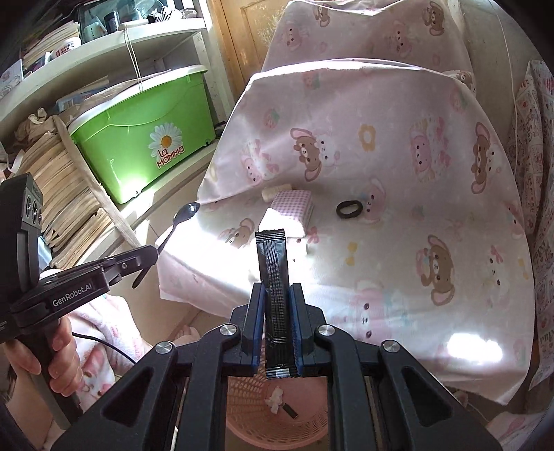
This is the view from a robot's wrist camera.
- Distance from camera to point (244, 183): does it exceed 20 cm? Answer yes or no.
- yes
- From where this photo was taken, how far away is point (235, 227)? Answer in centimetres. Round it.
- The camera is 32 cm from point (235, 227).
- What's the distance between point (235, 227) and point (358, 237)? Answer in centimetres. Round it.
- That's roughly 18 cm.
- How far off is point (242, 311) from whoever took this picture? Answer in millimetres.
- 96 mm.
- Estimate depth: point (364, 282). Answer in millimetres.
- The depth is 205 mm.
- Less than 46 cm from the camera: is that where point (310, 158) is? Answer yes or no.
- yes
